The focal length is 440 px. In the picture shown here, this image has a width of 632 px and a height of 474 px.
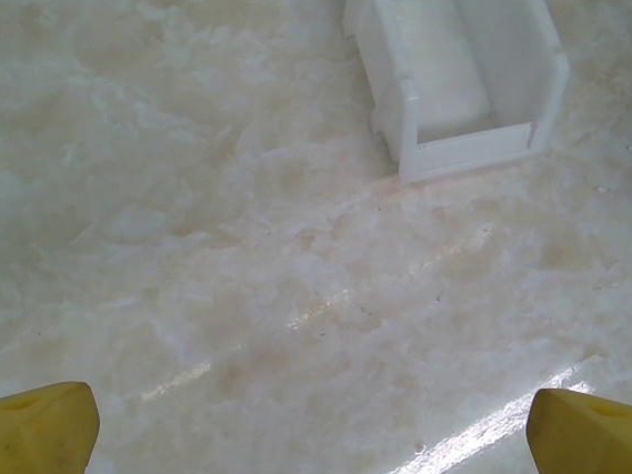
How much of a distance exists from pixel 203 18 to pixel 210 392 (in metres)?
0.30

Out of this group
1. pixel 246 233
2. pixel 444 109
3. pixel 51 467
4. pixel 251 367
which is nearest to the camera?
pixel 51 467

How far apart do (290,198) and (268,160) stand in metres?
0.04

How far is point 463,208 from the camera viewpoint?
35.7 cm

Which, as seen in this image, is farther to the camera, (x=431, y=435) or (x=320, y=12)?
(x=320, y=12)

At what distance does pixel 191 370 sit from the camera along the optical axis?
307 mm

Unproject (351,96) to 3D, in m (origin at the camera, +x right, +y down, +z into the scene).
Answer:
(0.029, -0.117, 0.366)

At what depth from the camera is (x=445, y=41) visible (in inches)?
15.19

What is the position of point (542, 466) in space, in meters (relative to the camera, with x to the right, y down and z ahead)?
(0.047, 0.048, 0.090)

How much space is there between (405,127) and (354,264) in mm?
108

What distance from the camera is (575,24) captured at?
408 millimetres

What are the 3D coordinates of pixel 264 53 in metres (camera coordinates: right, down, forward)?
(-0.043, -0.152, 0.366)

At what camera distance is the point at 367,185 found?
1.152 feet

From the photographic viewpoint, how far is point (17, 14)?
34.8 centimetres

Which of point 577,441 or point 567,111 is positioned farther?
point 567,111

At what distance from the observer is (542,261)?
0.35m

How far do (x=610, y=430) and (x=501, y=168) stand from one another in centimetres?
32.8

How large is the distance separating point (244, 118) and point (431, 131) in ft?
0.50

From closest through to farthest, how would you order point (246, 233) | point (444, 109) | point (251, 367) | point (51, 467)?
point (51, 467), point (251, 367), point (246, 233), point (444, 109)

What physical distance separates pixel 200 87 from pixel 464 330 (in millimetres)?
284

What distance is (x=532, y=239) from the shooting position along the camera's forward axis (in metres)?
0.36

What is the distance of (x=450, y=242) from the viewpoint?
0.35m

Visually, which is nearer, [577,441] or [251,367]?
[577,441]
